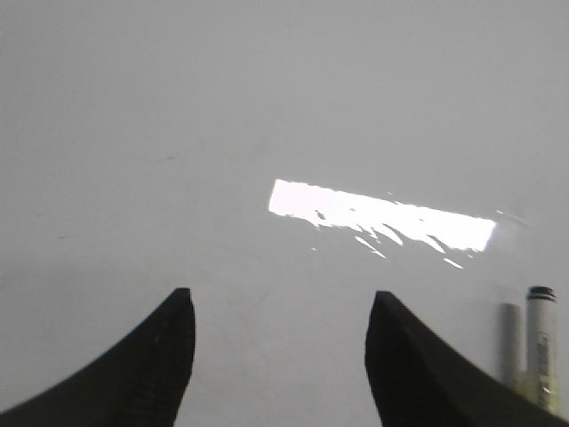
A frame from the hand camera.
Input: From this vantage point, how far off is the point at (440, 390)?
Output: about 0.072 m
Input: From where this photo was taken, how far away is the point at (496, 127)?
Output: about 0.313 m
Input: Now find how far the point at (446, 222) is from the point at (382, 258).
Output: about 0.052 m
